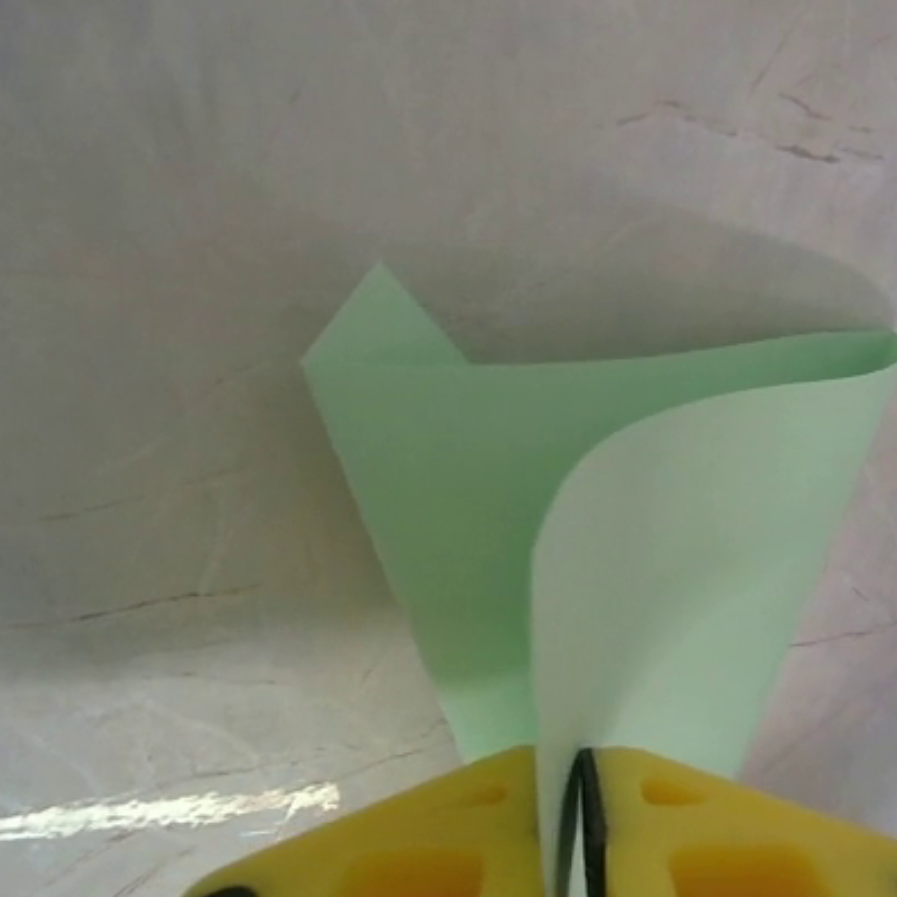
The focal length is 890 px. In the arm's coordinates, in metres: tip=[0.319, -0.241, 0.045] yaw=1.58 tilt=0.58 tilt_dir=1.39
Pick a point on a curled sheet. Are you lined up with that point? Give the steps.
Curled sheet: at (604, 532)
Where the gripper would land: (468, 652)
Offset right in the image ≈ 0.019 m
Offset up in the image ≈ 0.013 m
Image right, in the arm's axes = (cos(yaw), sin(yaw)) = (cos(1.58), sin(1.58)) = (-0.009, 1.000)
Image up, in the arm's axes = (-sin(yaw), cos(yaw)) = (-1.000, -0.009)
Move = offset right × image right + offset up × image up = 0.019 × (-0.009, 1.000) + 0.013 × (-1.000, -0.009) = (-0.013, 0.019) m
Target = tip + move = (0.319, -0.241) + (-0.013, 0.019) = (0.306, -0.222) m
Length of the move = √((-0.013)² + 0.019²) = 0.023 m
Lined up (within 0.02 m)? 0.023 ≥ 0.02, so no
